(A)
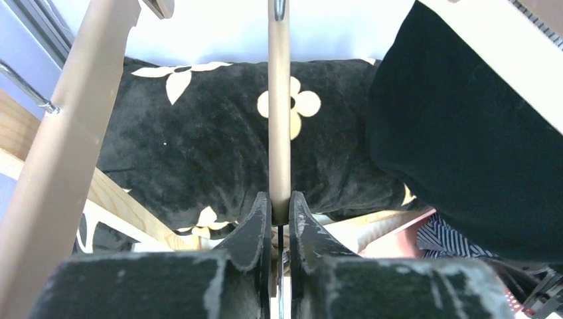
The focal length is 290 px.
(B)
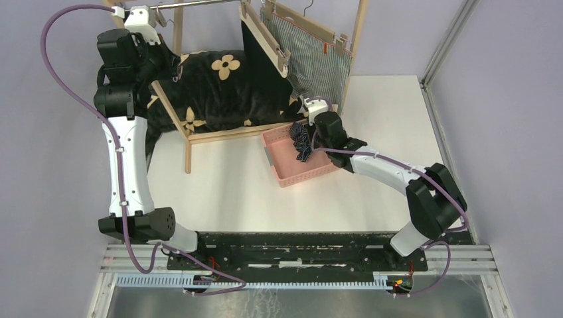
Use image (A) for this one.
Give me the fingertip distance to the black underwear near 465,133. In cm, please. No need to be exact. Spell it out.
twenty-two centimetres
